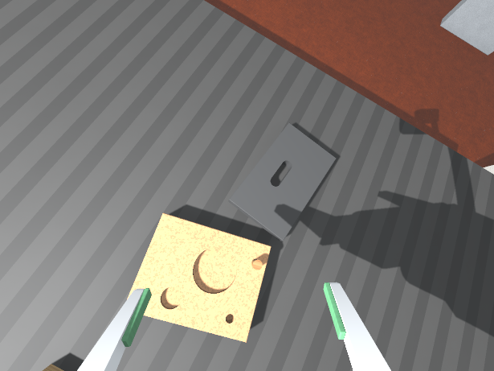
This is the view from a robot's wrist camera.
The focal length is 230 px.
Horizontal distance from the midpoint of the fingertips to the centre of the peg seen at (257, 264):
2.6 centimeters
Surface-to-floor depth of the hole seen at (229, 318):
0.8 centimeters
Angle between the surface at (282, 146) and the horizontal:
0°
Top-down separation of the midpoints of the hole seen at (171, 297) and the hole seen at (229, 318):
5.1 centimeters
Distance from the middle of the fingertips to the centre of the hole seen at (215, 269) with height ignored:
1.0 centimeters
